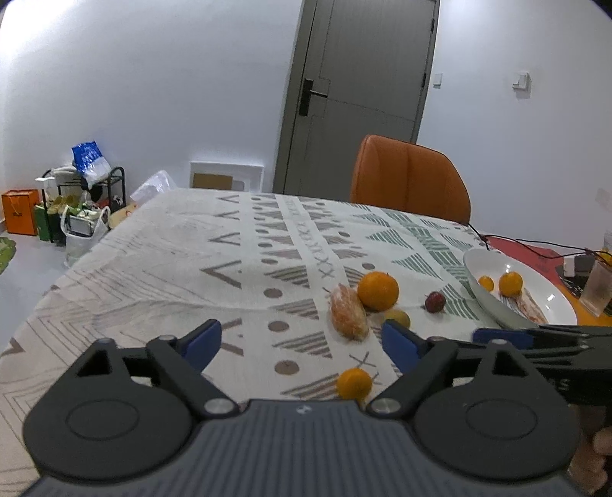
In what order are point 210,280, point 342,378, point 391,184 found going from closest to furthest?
point 342,378
point 210,280
point 391,184

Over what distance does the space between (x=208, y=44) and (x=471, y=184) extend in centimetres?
162.5

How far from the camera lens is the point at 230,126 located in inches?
59.45

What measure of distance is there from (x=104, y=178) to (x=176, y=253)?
1557 mm

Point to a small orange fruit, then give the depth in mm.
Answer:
[354,383], 172 mm

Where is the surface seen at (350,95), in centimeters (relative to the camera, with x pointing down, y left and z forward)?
(-96.4, -28.1, 150.2)

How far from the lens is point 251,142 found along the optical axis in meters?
1.57

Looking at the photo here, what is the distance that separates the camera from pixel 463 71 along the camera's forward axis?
3.717ft

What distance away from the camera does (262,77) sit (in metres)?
1.39

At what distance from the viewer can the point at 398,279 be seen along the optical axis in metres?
0.33

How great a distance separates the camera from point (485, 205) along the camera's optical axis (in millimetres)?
1105

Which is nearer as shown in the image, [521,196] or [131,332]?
[131,332]

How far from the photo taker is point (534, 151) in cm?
78.6

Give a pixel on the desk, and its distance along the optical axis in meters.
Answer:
(153, 260), 0.282 meters

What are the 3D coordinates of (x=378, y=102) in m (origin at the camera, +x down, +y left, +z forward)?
(-0.950, -0.467, 1.540)

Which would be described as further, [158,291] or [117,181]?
[117,181]

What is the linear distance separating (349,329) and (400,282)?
4.88 inches

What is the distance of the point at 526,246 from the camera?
623 mm

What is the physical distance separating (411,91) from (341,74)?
18.67 inches
